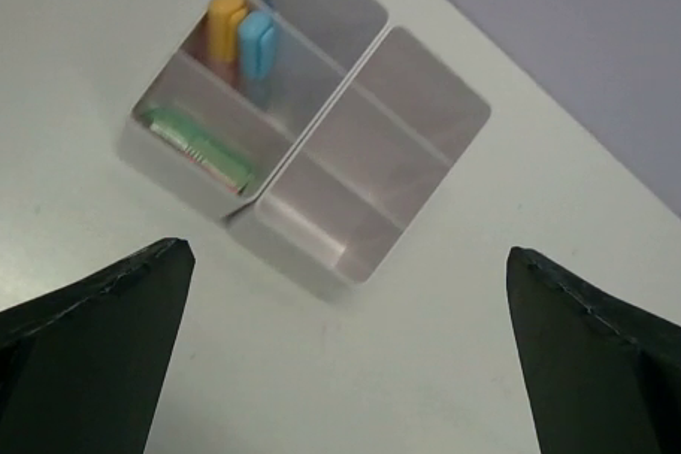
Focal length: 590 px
Question: find the forward offset of the white divided container near [341, 202] from the fingertips along the approach axis
Answer: 17.2 cm

Question: how far is the white divided container near [341, 202] off the gripper centerline, left or right?
Answer: Left by 1.5 cm

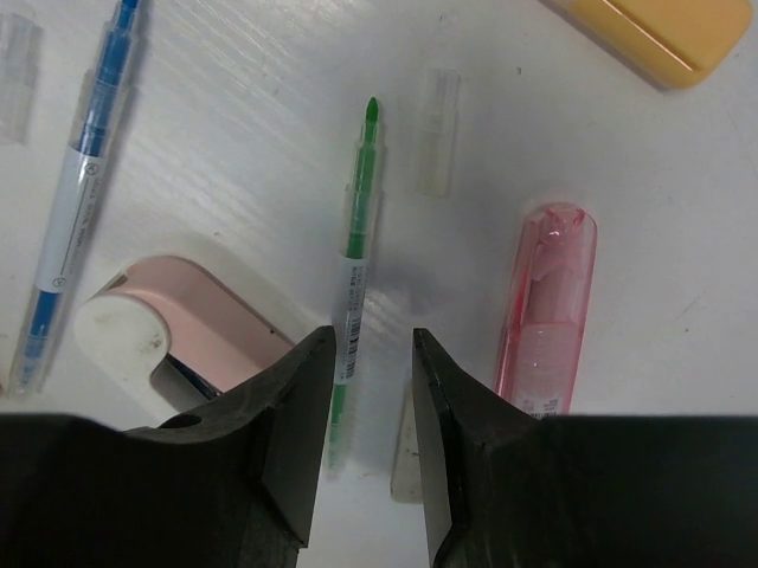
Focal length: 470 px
Question: find the forward offset of the highlighter near [678, 40] from the fingertips along the approach axis
Answer: 3.2 cm

Question: how far is the highlighter near [678, 40] off the gripper centerline, left or right?
Answer: Right by 7.3 cm

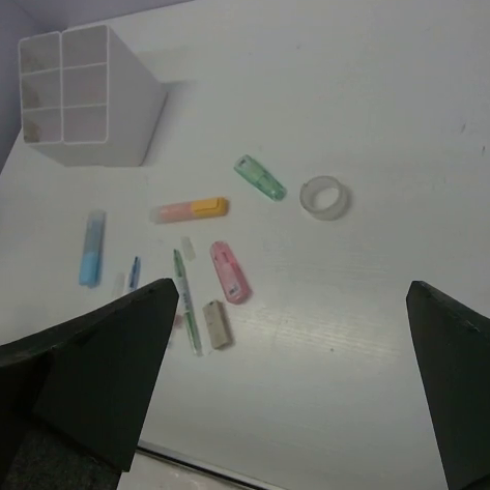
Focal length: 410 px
Question: find the forward offset of the green pen near [198, 342] from the fingertips along the approach axis
Answer: 13.3 cm

Question: how far is the orange highlighter near [211, 207] off the gripper centerline, left or right?
Answer: Left by 11.6 cm

